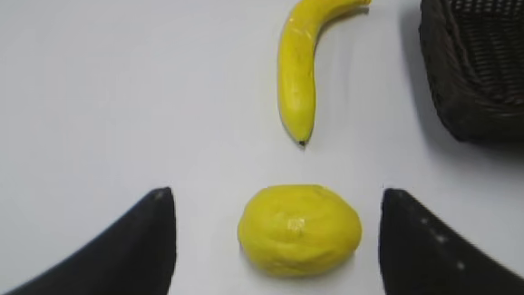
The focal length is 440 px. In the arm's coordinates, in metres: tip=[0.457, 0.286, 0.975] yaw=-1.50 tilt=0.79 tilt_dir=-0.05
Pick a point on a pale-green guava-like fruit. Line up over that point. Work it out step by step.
Pale-green guava-like fruit: pixel (300, 230)
Spot straight below the gripper: (235, 275)
Error right in the picture: about 0.037 m
Error up in the picture: about 0.022 m
Picture right, in the arm's axes = (cos(yaw), sin(yaw)) = (cos(-1.50), sin(-1.50)) = (0.071, -0.997)
Picture up, in the arm's axes = (-sin(yaw), cos(yaw)) = (0.997, 0.071)
Move = error right * picture right + error up * picture up = 0.037 * (0.071, -0.997) + 0.022 * (0.997, 0.071) = (0.025, -0.035) m
Goal = tip + move = (0.457, 0.286) + (0.025, -0.035) = (0.482, 0.251) m
Length of the move = sqrt(0.025^2 + (-0.035)^2) = 0.043 m
Lined up already (within 0.02 m)? 0.043 >= 0.02, so no
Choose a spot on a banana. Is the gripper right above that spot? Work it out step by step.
Banana: pixel (302, 61)
Spot straight below the gripper: (235, 275)
Error right in the picture: about 0.050 m
Error up in the picture: about 0.171 m
Picture right, in the arm's axes = (cos(yaw), sin(yaw)) = (cos(-1.50), sin(-1.50)) = (0.071, -0.997)
Picture up, in the arm's axes = (-sin(yaw), cos(yaw)) = (0.997, 0.071)
Move = error right * picture right + error up * picture up = 0.050 * (0.071, -0.997) + 0.171 * (0.997, 0.071) = (0.174, -0.038) m
Goal = tip + move = (0.457, 0.286) + (0.174, -0.038) = (0.631, 0.248) m
Length of the move = sqrt(0.174^2 + (-0.038)^2) = 0.178 m
Lined up (within 0.02 m)? 0.178 >= 0.02, so no
